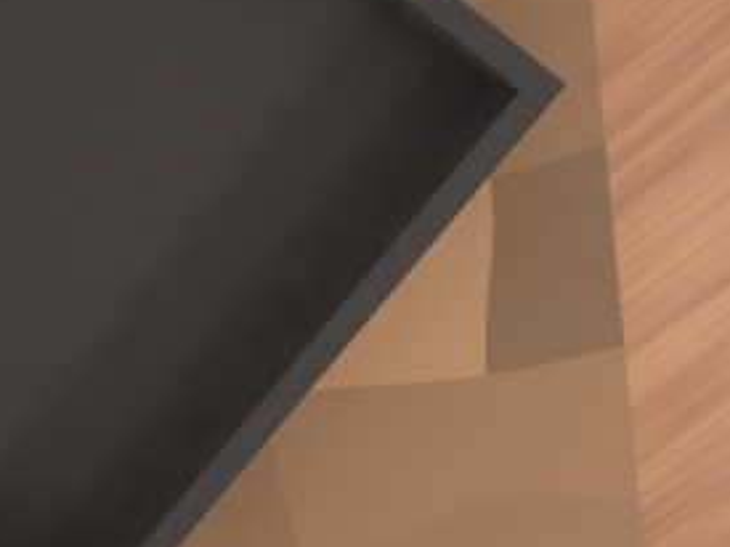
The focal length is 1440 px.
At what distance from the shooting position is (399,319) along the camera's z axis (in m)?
0.374

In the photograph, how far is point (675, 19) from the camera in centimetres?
36.9

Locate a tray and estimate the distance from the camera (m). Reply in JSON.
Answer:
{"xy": [38, 155], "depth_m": 0.348}

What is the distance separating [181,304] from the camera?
1.187ft

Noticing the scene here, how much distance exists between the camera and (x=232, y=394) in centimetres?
36.9
